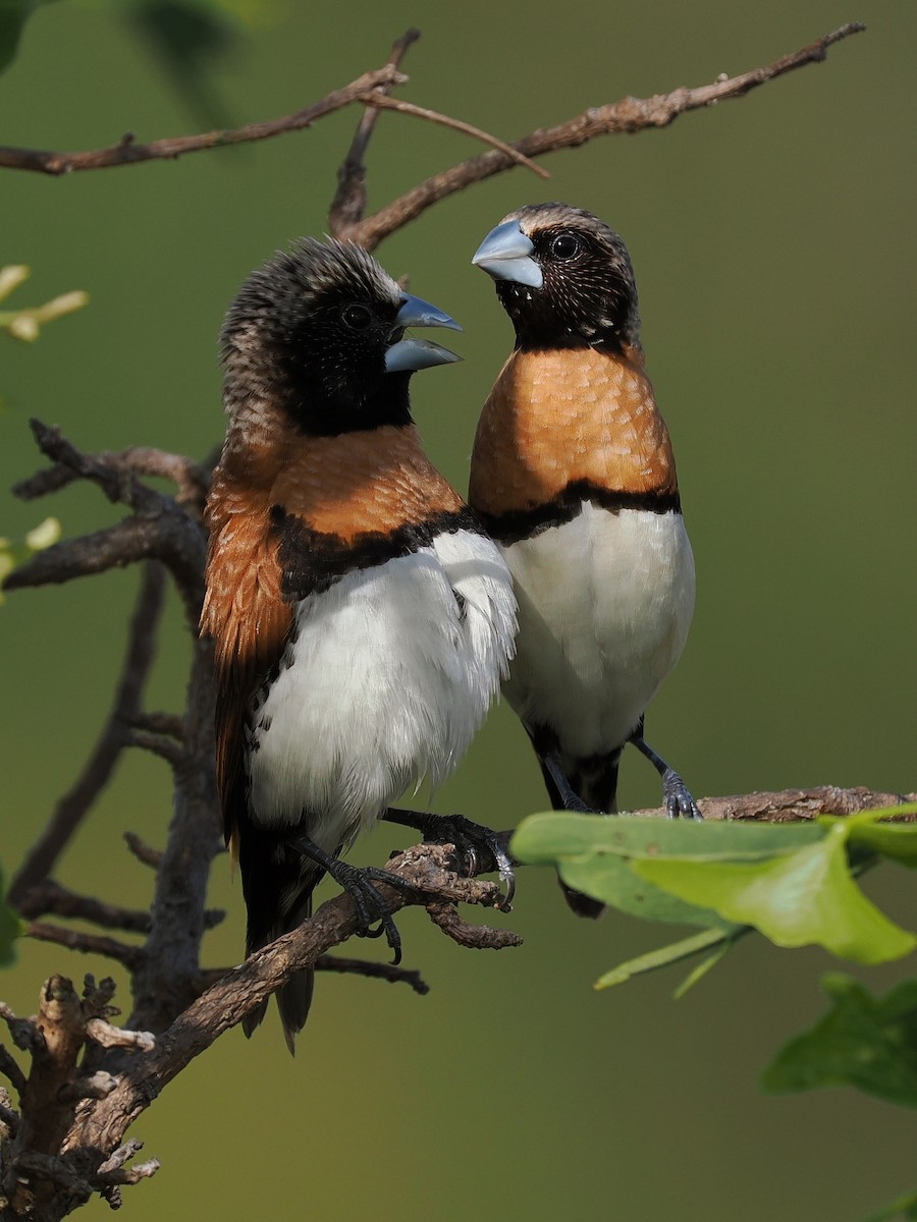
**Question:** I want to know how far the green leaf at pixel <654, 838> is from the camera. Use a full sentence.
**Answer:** In camera coordinates, the green leaf at pixel <654, 838> has a depth of 30.5 cm.

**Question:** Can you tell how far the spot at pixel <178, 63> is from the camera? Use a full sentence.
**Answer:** Seen from the camera, the spot at pixel <178, 63> lies at a depth of 37.7 cm.

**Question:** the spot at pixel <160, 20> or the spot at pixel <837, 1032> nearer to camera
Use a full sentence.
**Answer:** Looking at the spot at pixel <160, 20> and the spot at pixel <837, 1032>, what sits nearer the lens is the spot at pixel <837, 1032>.

